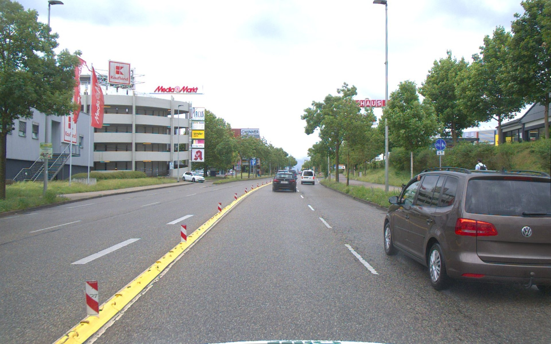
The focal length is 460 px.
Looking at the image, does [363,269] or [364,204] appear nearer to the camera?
[363,269]

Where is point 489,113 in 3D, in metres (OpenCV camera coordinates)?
(17.87, -4.54, 39.55)

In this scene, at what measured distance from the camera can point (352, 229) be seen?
42.4 ft

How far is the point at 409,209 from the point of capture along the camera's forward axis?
789cm

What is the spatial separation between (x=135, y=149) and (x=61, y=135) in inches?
748

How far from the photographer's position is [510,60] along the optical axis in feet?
106

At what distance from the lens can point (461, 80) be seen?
41.1 metres

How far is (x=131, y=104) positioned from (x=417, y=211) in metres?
73.5

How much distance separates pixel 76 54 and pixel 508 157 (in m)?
25.7

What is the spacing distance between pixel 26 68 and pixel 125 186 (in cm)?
2415

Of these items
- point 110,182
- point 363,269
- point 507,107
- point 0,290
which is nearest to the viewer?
point 0,290

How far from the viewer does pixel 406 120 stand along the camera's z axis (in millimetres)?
19602

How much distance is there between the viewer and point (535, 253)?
5.07m

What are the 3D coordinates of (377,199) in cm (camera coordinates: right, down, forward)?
(481, 145, 2284)

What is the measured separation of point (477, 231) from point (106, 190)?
3685 centimetres

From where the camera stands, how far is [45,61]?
67.9 ft

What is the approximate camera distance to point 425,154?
4701 centimetres

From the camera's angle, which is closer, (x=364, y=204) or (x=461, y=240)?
(x=461, y=240)

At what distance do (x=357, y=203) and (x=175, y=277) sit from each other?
18979mm

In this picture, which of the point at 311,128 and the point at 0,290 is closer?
the point at 0,290

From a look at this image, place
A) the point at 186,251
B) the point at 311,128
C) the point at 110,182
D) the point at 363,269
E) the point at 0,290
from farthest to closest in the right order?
the point at 311,128
the point at 110,182
the point at 186,251
the point at 363,269
the point at 0,290

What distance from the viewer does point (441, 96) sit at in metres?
47.1

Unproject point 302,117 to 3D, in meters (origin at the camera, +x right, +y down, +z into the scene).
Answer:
(2.38, -5.23, 49.26)
